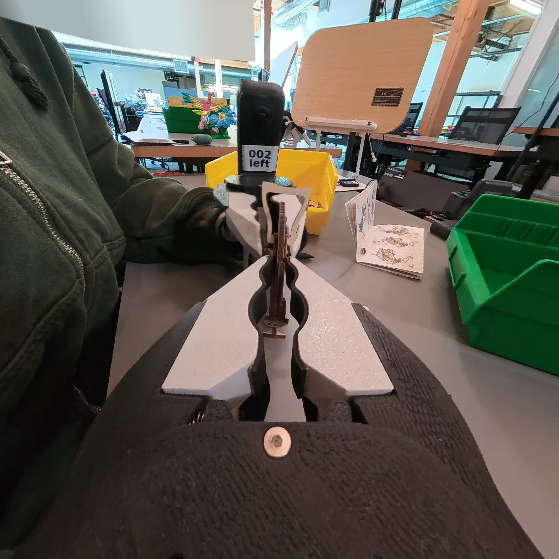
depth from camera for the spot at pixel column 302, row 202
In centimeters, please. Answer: 21.4cm
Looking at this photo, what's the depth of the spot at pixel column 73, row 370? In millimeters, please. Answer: 167mm
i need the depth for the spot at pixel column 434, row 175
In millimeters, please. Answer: 2280mm
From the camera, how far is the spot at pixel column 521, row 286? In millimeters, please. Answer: 175mm
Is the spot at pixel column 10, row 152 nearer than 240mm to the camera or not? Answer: yes
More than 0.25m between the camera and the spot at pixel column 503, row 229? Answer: yes
